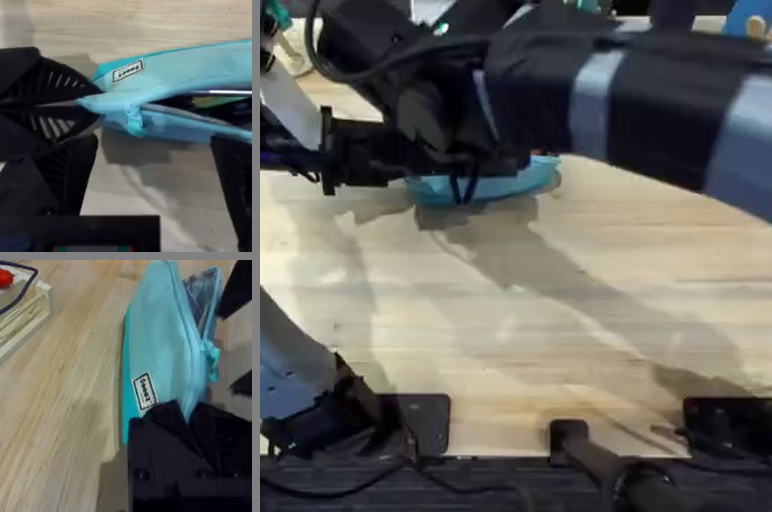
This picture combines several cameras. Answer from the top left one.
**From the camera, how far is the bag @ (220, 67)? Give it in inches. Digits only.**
7.4

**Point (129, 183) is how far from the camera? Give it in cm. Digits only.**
30.8

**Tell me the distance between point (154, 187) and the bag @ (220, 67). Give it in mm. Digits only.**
168

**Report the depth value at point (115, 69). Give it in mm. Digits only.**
259

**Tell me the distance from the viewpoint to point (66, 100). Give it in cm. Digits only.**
22.4

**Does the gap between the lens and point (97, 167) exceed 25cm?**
yes

